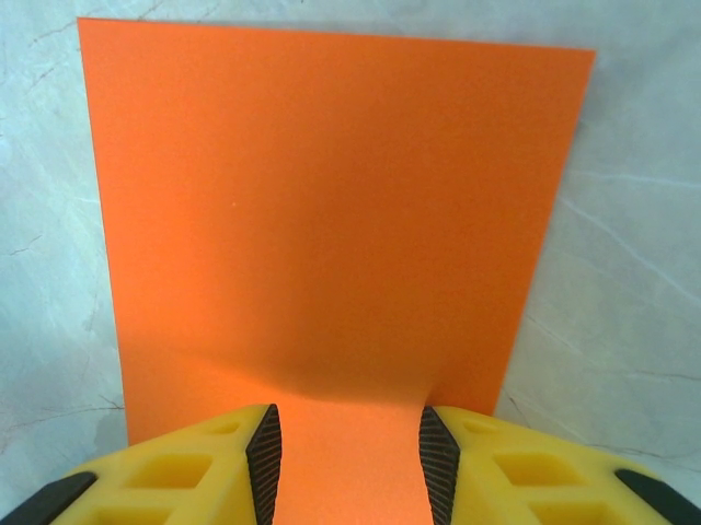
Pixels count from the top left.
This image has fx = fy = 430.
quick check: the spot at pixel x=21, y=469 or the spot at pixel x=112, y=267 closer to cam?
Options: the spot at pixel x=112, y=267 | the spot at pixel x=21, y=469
the spot at pixel x=112, y=267
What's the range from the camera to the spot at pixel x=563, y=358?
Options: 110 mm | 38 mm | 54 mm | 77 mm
77 mm
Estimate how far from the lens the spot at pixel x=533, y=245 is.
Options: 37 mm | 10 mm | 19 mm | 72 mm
72 mm
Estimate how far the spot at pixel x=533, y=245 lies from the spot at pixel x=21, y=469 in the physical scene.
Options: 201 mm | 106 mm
201 mm
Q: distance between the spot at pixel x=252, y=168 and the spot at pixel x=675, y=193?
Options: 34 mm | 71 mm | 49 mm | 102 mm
71 mm
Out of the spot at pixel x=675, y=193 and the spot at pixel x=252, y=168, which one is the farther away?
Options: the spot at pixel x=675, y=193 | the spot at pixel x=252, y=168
the spot at pixel x=252, y=168
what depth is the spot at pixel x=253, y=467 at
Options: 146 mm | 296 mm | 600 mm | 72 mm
72 mm
